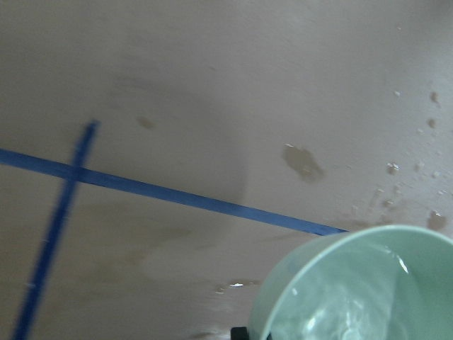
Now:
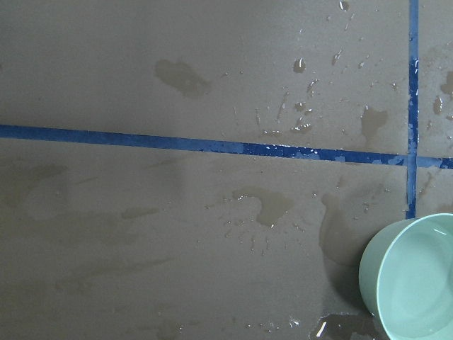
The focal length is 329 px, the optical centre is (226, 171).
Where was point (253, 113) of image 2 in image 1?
[351, 204]
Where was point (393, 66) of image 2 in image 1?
out of view
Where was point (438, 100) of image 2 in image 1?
out of view
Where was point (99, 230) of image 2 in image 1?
[210, 293]
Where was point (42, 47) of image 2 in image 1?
[193, 113]
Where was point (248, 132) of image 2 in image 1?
[344, 220]
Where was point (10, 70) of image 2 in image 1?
[160, 130]
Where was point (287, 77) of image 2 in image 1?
[381, 176]
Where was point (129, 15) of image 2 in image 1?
[271, 98]
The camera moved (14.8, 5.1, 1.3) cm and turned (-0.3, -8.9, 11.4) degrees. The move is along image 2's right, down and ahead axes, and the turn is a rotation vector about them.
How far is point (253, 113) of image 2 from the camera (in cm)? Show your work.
Same point in image 1: (351, 204)
Lens distortion: small
With the camera's turn undone = (351, 204) rotated by (0.3, 8.9, -11.4) degrees = (418, 172)
Parallax in x = 418 - 253 = 165 px
Pixels from centre = 418 - 226 = 192 px
Depth = (focal length * move right - pixels from centre * move ahead) / parallax = (329 * 14.8 - 192 * 1.3) / 165 = (4869.2 - 249.6) / 165 = 4619.6 / 165 = 28.0 cm
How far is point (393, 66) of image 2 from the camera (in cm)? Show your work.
Same point in image 1: out of view, so can't triangulate
Depth by eye: about 30.7 cm
